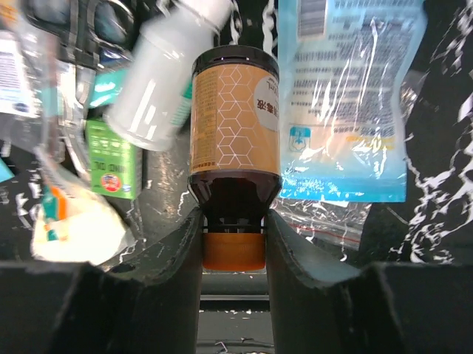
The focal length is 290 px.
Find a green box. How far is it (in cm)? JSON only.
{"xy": [115, 158], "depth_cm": 21.0}
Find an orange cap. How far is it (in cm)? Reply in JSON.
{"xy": [230, 252], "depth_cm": 11.8}
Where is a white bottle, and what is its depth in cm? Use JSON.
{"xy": [150, 110], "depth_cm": 17.0}
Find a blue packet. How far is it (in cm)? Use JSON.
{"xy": [347, 53], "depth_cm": 17.1}
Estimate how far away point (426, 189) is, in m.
0.223
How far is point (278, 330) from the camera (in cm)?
9.5
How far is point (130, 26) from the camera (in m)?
0.186
